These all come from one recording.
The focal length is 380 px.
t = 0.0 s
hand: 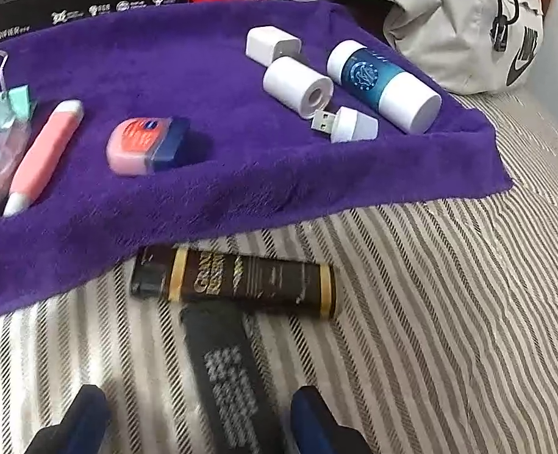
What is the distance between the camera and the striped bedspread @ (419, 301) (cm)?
15.7 centimetres
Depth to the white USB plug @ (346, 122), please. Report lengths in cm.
19.3 centimetres
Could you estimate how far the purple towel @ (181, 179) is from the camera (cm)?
12.6 centimetres
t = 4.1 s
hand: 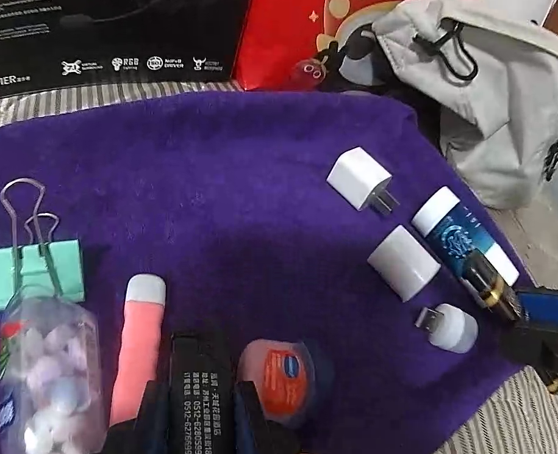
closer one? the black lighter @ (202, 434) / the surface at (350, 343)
the black lighter @ (202, 434)
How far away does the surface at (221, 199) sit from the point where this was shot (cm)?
20.2 centimetres
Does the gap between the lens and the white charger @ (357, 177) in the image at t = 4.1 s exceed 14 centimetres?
yep
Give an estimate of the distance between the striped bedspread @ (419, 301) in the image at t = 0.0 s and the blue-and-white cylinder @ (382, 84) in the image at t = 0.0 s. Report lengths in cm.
13.9 centimetres
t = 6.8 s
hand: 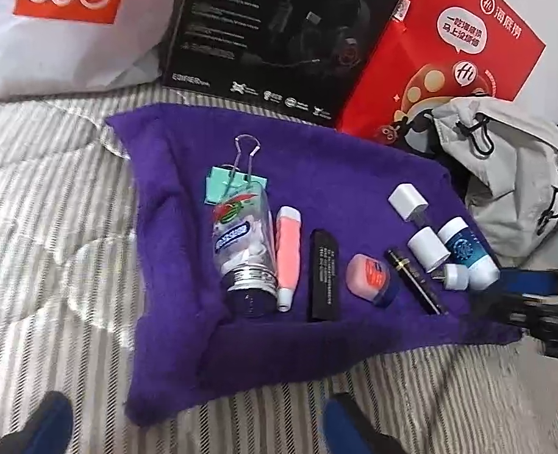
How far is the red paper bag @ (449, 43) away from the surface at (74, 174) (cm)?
41.2 centimetres
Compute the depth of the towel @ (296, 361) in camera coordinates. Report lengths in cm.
19.1 centimetres
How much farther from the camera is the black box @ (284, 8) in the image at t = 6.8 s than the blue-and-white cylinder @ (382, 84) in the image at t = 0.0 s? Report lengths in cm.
11.9 centimetres
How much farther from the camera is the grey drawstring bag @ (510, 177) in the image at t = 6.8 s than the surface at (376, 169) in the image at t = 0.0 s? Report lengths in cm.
22.7 centimetres
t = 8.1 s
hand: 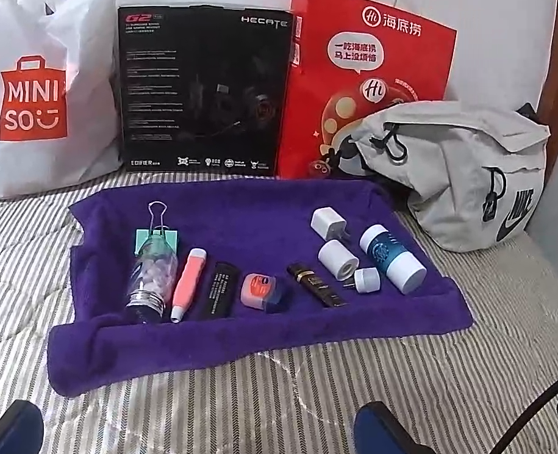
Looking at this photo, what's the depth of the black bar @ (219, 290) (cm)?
31.7 centimetres
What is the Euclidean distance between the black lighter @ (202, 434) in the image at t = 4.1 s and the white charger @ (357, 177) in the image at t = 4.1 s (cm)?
17.1 centimetres
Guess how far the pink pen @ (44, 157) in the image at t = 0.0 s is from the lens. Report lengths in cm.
15.4 centimetres
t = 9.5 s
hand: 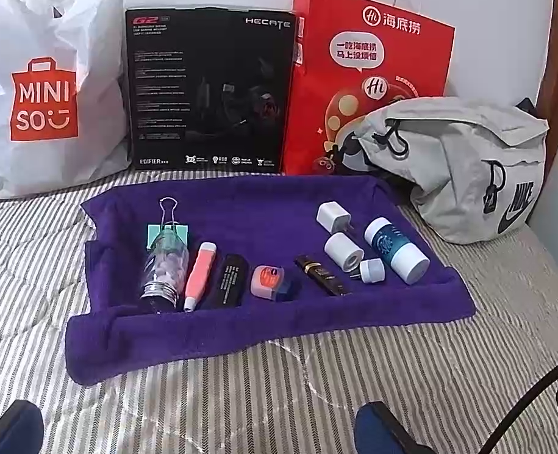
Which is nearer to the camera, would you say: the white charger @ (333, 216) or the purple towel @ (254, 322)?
the purple towel
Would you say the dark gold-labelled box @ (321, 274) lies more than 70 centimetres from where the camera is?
nope
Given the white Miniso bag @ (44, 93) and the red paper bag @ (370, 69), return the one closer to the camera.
the white Miniso bag
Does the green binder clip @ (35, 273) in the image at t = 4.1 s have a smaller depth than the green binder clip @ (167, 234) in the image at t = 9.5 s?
yep
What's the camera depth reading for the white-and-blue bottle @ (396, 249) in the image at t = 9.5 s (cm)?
38.5 centimetres
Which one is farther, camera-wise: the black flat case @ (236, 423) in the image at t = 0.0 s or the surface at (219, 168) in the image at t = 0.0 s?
the surface at (219, 168) in the image at t = 0.0 s
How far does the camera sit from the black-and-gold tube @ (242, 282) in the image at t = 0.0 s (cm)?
13.4 centimetres
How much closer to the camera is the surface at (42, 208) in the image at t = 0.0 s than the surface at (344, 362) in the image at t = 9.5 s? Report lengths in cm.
19.0 centimetres
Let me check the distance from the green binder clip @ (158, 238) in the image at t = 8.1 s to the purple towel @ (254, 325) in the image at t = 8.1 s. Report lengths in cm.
12.3 centimetres
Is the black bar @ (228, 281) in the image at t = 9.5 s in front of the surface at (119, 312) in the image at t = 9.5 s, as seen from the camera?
nope
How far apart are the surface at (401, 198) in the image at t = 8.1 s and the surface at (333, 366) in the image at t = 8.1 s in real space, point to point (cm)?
31.5 centimetres
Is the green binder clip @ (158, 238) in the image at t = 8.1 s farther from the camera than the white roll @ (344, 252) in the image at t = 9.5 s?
nope
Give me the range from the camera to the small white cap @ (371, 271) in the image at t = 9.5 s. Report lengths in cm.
36.4 centimetres
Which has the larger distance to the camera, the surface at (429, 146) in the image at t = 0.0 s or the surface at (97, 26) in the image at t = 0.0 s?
the surface at (97, 26) in the image at t = 0.0 s
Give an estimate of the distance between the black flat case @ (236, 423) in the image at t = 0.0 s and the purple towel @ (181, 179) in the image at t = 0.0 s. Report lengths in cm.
8.4 centimetres
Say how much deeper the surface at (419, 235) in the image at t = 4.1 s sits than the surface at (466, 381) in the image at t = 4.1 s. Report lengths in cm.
6.5 centimetres
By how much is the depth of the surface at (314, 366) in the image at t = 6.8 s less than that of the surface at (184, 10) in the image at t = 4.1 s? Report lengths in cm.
3.8 centimetres
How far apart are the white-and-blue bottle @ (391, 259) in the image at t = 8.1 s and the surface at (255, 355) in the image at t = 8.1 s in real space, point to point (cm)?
17.4 centimetres
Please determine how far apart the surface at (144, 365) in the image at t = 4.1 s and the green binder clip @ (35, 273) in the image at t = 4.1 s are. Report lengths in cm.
5.9 centimetres
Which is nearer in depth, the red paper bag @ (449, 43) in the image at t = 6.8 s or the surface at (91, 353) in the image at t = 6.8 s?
the surface at (91, 353) in the image at t = 6.8 s
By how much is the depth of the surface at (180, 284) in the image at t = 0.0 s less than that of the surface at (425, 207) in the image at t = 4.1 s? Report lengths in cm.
9.7 centimetres
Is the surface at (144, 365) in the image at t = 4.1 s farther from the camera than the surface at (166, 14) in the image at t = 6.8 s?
nope
